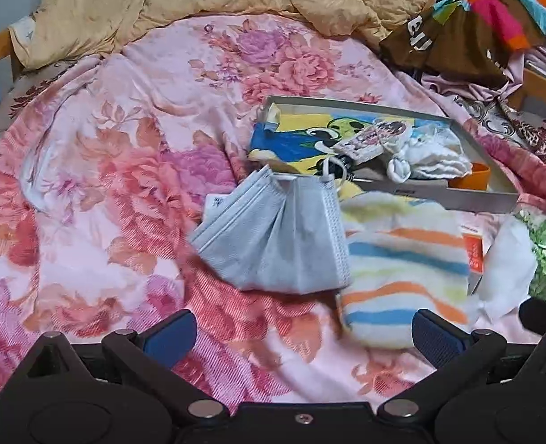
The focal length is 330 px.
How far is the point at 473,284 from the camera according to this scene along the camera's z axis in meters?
0.259

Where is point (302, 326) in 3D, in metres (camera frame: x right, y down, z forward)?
(0.020, 0.072, 0.224)

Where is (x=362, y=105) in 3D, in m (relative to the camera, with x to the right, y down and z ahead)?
(0.156, -0.209, 0.553)

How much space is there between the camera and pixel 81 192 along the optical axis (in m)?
0.240

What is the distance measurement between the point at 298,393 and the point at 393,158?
0.892 feet

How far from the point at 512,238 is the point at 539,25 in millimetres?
687

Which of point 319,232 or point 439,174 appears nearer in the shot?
point 319,232

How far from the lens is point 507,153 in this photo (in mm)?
463

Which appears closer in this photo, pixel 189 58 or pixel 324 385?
pixel 324 385

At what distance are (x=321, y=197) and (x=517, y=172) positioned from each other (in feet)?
1.417

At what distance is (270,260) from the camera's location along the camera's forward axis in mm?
233

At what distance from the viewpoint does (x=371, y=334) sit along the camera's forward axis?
0.641ft

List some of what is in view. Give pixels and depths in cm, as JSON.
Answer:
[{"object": "shallow grey box", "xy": [479, 201], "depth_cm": 37.0}, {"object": "white folded cloth", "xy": [435, 161], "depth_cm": 34.5}, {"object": "striped cloth", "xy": [403, 268], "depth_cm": 23.8}, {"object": "grey face mask", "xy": [274, 237], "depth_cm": 24.0}, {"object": "white sock", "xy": [506, 268], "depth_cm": 25.0}]

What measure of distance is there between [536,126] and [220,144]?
604mm

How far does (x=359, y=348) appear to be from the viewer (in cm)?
21.6

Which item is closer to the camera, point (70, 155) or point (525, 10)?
point (70, 155)

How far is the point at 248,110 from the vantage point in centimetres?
58.0

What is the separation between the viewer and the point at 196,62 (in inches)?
24.47
